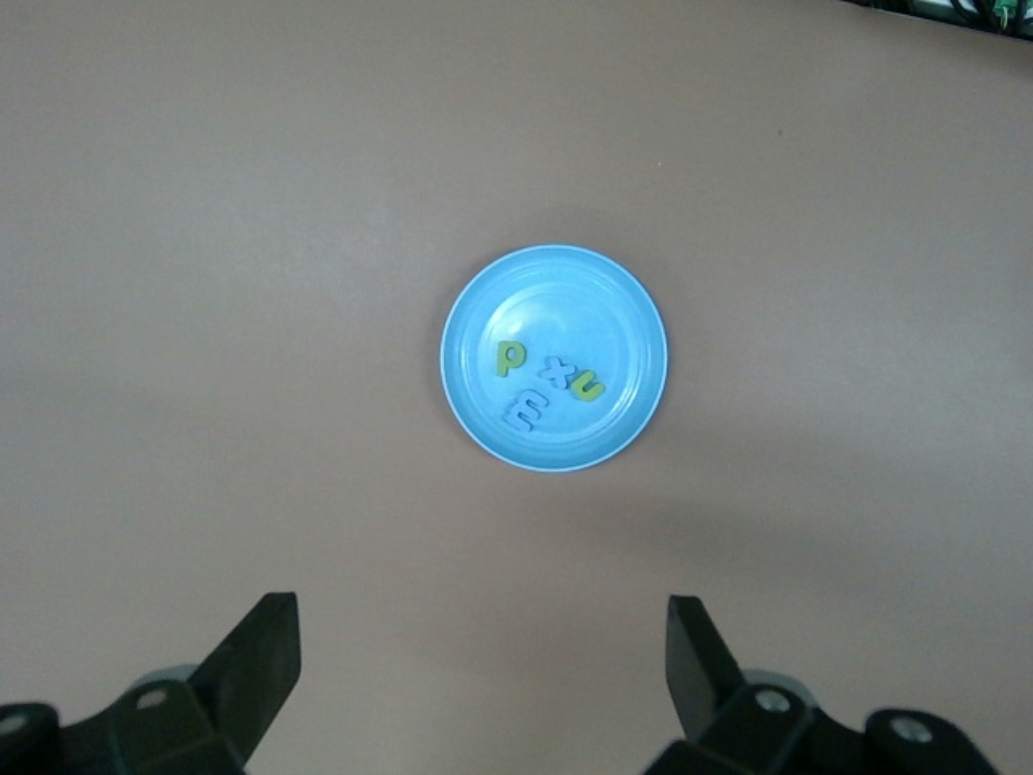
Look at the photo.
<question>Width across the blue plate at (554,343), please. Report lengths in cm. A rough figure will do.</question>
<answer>approx. 20 centimeters</answer>
